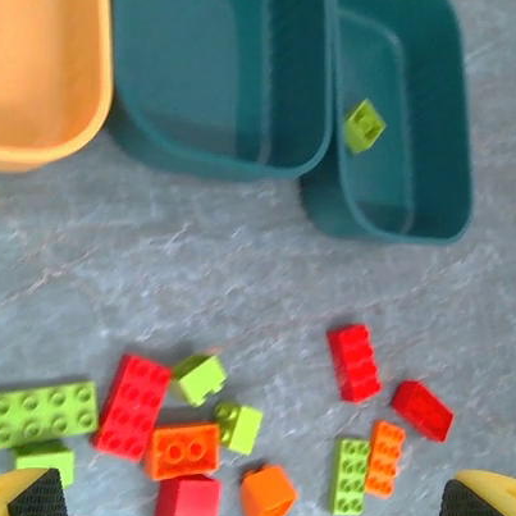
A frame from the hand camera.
**Question:** If the green brick at (40, 414) were pushed directly away from the centre of the photo, which way would it move in the image, right or left?
(1) right
(2) left
**Answer:** (2)

**Question:** If x were measured leftward from the right edge, which of the green brick at (40, 414) and the image centre would have the higher x, the centre or the object?
(1) the object
(2) the centre
**Answer:** (1)

